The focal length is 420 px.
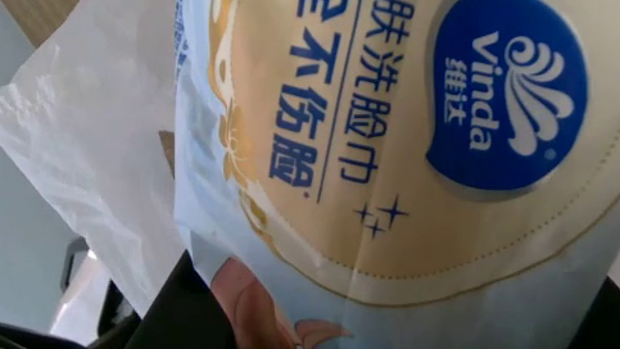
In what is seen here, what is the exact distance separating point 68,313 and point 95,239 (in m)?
0.840

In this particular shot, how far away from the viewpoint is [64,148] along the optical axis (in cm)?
12.6

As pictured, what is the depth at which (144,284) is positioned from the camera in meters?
0.141

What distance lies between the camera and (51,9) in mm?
209

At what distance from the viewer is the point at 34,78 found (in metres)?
0.126

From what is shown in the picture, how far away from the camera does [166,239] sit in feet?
0.457

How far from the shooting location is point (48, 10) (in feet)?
0.688

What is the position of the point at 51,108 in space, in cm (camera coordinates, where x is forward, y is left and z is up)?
(12.5, 7.5, 1.9)

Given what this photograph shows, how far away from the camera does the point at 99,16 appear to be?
0.134 metres

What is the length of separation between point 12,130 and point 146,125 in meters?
0.036

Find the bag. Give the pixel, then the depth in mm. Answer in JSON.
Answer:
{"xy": [73, 146], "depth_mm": 127}

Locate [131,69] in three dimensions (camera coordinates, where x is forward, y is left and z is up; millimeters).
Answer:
(133, 56, 33)

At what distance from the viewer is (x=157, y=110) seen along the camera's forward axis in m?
0.134

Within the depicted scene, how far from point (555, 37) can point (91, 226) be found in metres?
0.136

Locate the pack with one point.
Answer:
(435,146)
